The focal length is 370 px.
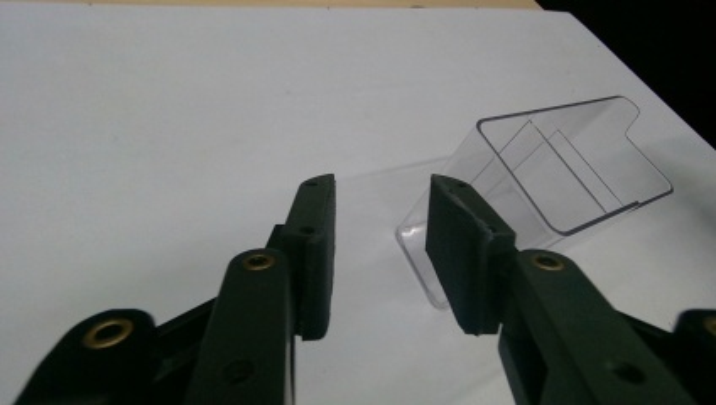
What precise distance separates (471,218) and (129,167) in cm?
20.8

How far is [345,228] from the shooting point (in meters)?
0.234

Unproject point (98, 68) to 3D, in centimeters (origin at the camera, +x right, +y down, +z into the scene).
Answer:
(-17.5, -9.1, 24.5)

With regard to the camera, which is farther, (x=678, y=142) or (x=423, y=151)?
(x=678, y=142)

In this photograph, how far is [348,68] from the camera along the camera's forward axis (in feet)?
1.045

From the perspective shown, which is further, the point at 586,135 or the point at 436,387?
the point at 586,135

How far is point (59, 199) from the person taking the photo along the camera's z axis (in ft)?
0.638

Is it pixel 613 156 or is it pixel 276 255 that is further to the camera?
pixel 613 156

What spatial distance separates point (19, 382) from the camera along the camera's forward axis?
15.2 centimetres

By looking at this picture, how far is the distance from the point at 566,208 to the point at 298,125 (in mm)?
200

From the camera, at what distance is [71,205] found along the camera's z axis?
19.5 cm

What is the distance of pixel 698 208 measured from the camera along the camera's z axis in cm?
36.3

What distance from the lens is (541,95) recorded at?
389 millimetres

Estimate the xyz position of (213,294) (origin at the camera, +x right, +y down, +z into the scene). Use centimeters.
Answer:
(-7.6, 4.8, 19.2)

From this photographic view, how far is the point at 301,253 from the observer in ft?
0.261

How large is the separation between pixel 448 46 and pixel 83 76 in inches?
12.69

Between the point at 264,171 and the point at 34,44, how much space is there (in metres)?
0.173

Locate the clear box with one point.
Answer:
[559, 169]
